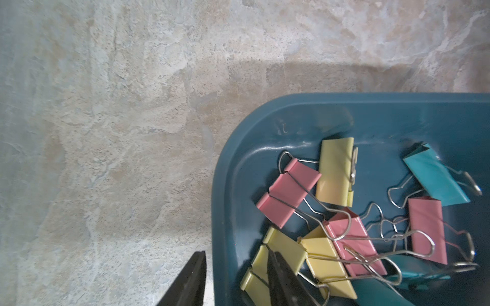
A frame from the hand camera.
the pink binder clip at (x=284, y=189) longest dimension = 5 centimetres.
